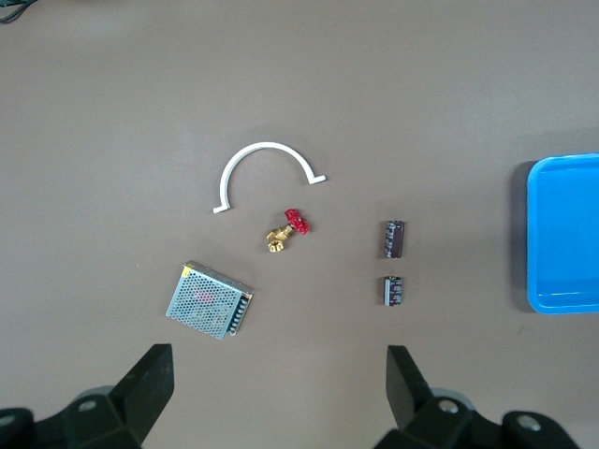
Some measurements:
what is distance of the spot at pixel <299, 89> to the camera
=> 0.614 m
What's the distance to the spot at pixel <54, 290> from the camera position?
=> 0.684 m
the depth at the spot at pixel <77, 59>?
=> 0.627 m
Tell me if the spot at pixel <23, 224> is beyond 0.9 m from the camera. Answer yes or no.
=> no
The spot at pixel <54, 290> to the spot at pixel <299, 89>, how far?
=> 0.591 m
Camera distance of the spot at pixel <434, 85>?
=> 0.602 m
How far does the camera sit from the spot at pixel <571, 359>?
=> 0.650 m
